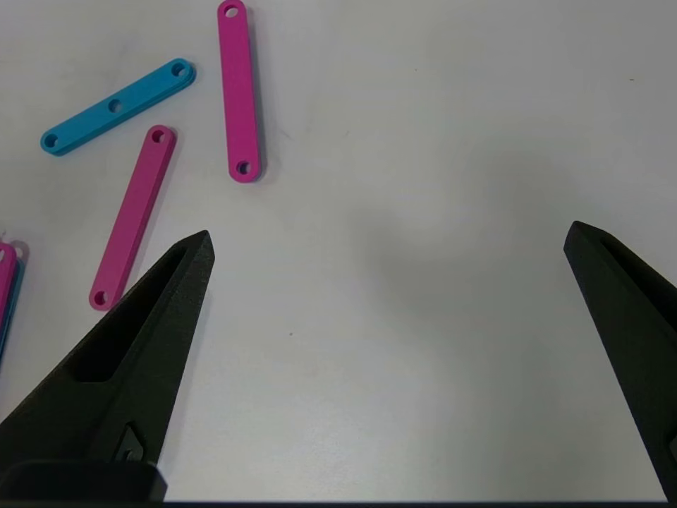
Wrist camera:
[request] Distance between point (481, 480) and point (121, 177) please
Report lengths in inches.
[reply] About 11.7 inches apart.
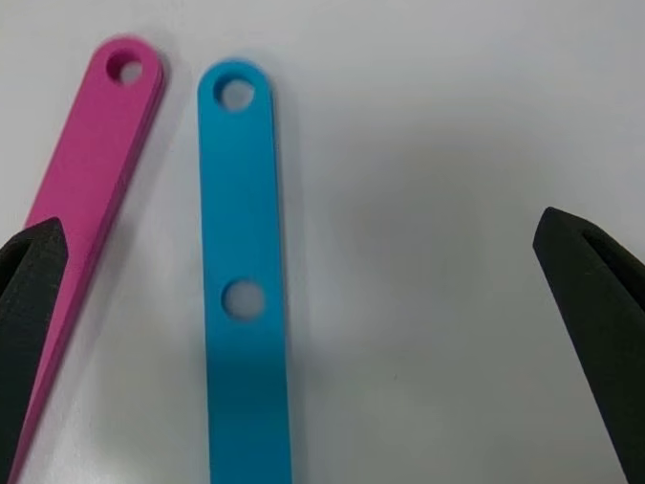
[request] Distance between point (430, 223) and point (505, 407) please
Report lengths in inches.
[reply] About 1.8 inches apart.
